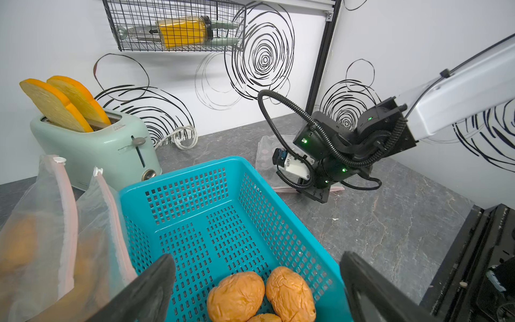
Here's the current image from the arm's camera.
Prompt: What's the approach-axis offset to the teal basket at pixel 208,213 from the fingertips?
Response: approx. 26 centimetres

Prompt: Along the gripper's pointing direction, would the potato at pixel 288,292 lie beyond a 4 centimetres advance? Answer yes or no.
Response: yes

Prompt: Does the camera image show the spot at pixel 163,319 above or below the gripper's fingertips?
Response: below

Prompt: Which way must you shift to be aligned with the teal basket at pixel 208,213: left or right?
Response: left

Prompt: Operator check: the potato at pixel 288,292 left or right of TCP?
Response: right

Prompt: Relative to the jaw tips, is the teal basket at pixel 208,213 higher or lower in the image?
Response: higher

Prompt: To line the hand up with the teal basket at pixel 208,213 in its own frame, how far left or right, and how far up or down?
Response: 11 centimetres left; 20 centimetres down

